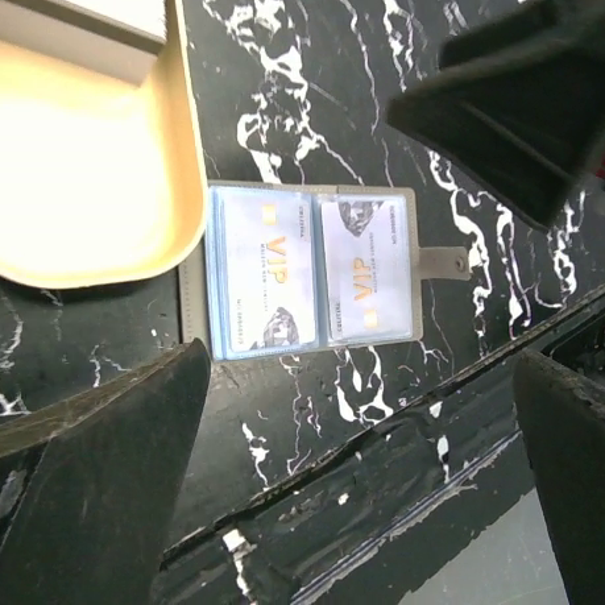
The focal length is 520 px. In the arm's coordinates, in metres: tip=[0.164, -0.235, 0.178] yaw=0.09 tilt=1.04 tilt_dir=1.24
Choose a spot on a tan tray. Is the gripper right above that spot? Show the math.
Tan tray: at (79, 186)
Where the gripper would land: (194, 334)
Error right in the image ≈ -0.058 m
Error up in the image ≈ 0.073 m
Image right, in the arm's axes = (cos(yaw), sin(yaw)) = (cos(0.09), sin(0.09)) = (0.996, 0.090)
Image up, in the arm's axes = (-sin(yaw), cos(yaw)) = (-0.090, 0.996)
Move = error right × image right + error up × image up = -0.058 × (0.996, 0.090) + 0.073 × (-0.090, 0.996) = (-0.064, 0.067) m
Goal = tip + move = (0.164, -0.235) + (-0.064, 0.067) = (0.100, -0.168) m
Distance to move = √((-0.064)² + 0.067²) = 0.093 m
Lined up (within 0.02 m)? 0.093 ≥ 0.02, so no
